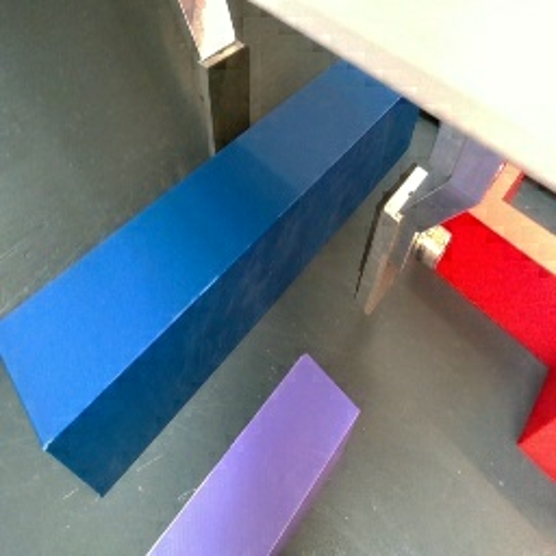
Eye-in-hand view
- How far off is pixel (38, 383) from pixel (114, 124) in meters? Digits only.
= 0.095
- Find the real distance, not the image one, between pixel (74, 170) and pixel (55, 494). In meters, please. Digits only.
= 0.094
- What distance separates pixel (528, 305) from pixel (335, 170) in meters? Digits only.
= 0.084
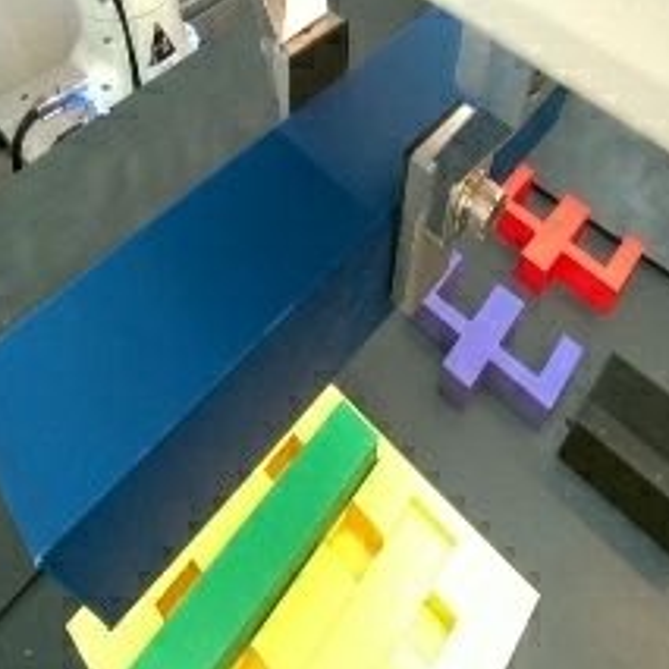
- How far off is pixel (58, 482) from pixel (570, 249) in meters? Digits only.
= 0.543
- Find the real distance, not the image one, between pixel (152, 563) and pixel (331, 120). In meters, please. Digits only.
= 0.091
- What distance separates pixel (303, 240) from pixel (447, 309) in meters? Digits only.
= 0.398
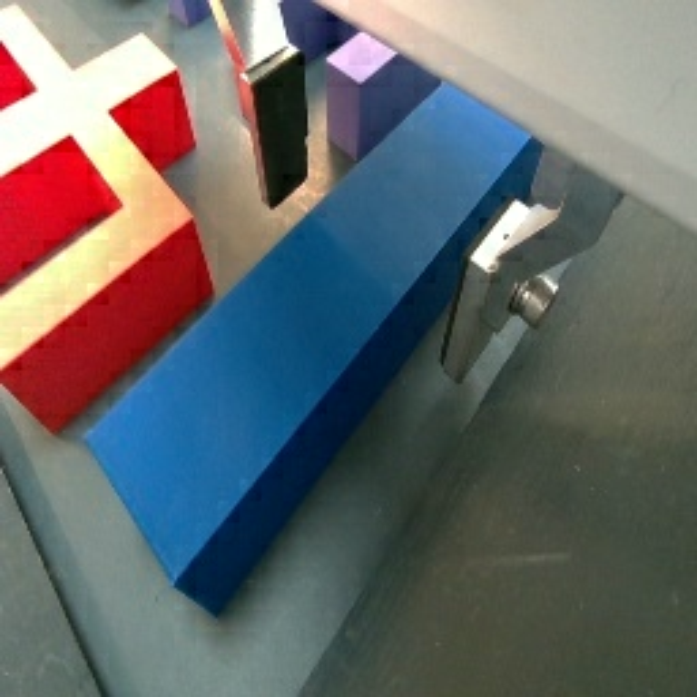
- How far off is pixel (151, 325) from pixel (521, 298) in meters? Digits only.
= 0.122
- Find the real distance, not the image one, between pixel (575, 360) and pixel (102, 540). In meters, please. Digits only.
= 0.145
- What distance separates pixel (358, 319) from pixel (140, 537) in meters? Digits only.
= 0.083
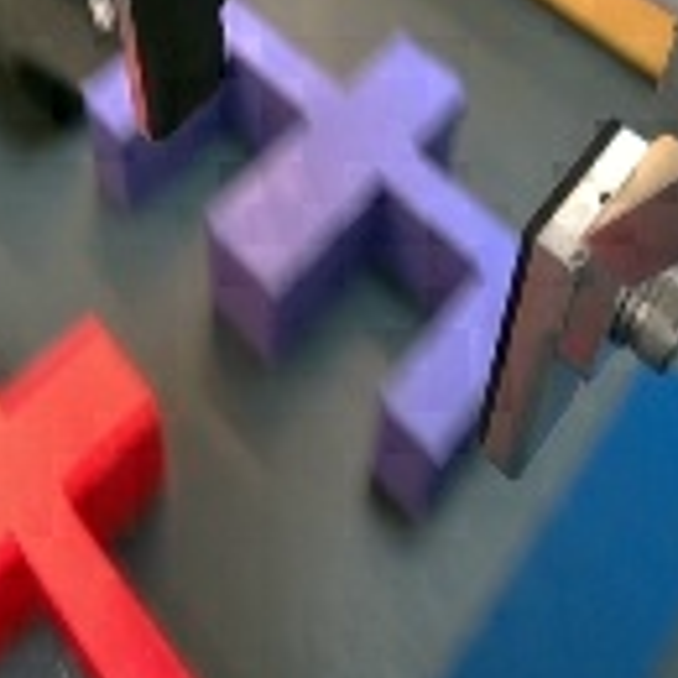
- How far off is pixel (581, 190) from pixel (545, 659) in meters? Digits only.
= 0.112
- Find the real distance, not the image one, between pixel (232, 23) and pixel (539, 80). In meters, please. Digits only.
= 0.133
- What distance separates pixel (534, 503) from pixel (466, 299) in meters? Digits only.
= 0.053
